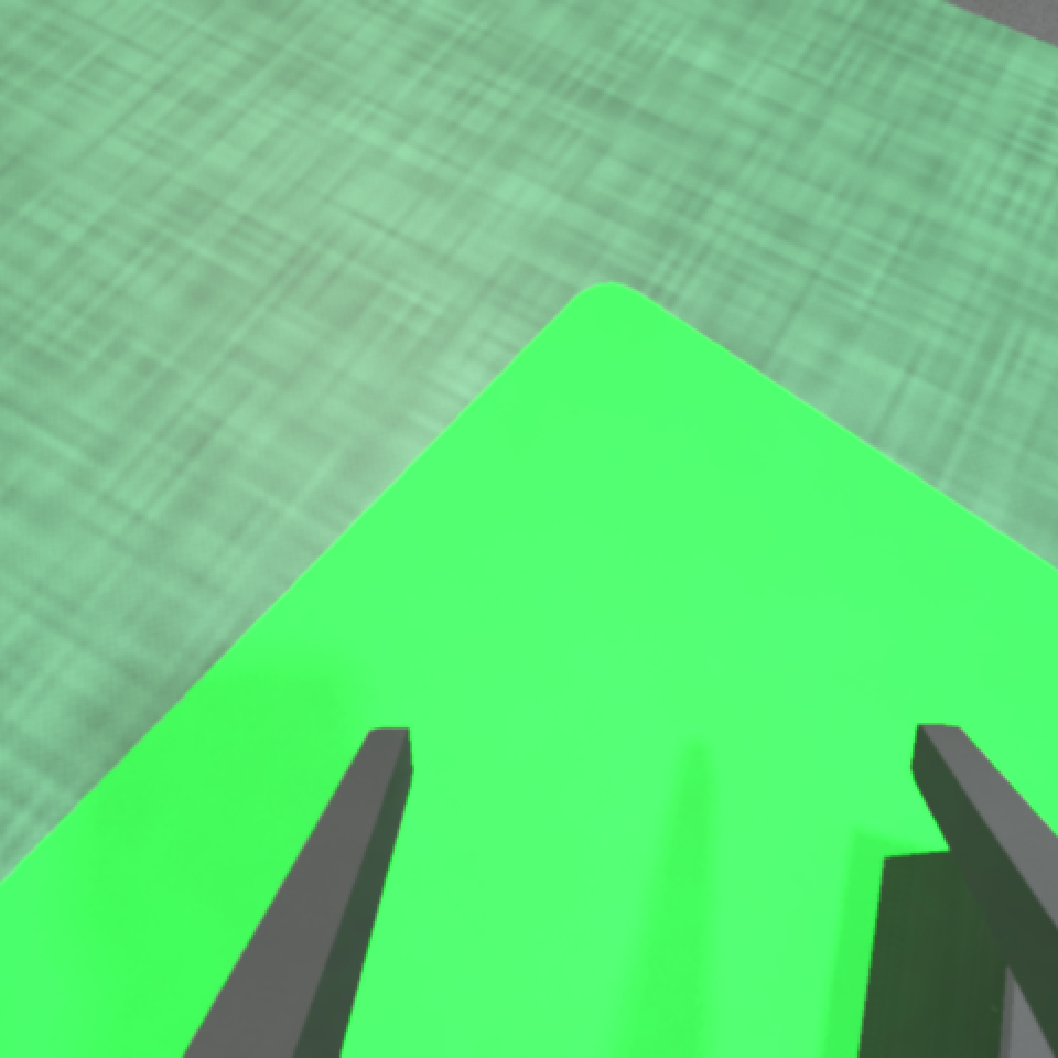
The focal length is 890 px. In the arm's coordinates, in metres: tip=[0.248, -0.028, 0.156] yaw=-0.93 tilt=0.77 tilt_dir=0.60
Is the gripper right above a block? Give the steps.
Block: pixel (975, 997)
Spot straight below the gripper: (611, 809)
Offset right in the picture ~ 0.055 m
Offset up in the picture ~ -0.033 m
Picture right, in the arm's axes = (cos(yaw), sin(yaw)) = (cos(-0.93), sin(-0.93)) = (0.598, -0.802)
Picture up, in the arm's axes = (-sin(yaw), cos(yaw)) = (0.802, 0.598)
Move = offset right * picture right + offset up * picture up = 0.055 * (0.598, -0.802) + (-0.033) * (0.802, 0.598) = (0.006, -0.064) m
Target = tip + move = (0.248, -0.028) + (0.006, -0.064) = (0.254, -0.092) m
Distance to move = sqrt(0.006**2 + (-0.064)**2) = 0.064 m
Lined up (within 0.02 m)? 0.064 >= 0.02, so no
